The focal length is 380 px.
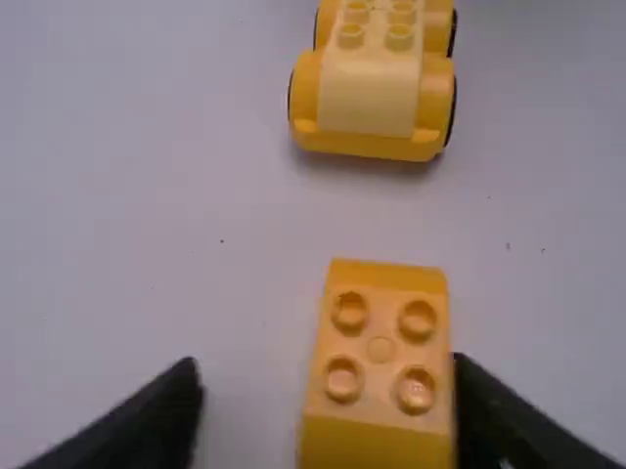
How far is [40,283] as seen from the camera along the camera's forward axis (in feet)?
0.413

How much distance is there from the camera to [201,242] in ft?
0.434

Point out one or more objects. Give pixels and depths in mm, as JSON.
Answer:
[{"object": "four-stud block", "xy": [380, 366], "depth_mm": 85}]

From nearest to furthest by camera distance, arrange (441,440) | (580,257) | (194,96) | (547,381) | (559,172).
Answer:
(441,440), (547,381), (580,257), (559,172), (194,96)

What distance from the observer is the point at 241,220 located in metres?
0.137

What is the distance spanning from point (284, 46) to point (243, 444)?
18.5 cm

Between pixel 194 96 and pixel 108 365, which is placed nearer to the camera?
pixel 108 365

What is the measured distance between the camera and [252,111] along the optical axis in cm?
17.1

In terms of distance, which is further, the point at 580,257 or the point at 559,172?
the point at 559,172

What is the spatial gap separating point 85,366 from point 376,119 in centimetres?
11.7

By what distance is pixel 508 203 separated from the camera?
135 mm

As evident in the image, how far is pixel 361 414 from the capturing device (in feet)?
0.260

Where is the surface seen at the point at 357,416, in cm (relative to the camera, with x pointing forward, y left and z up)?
(7.9, -0.8, -3.7)

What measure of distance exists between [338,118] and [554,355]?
0.097 metres

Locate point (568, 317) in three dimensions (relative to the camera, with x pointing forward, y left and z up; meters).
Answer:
(0.111, -0.073, -0.023)

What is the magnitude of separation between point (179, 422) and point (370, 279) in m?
0.055

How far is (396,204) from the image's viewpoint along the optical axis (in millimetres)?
137

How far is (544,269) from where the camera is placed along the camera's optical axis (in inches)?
4.73
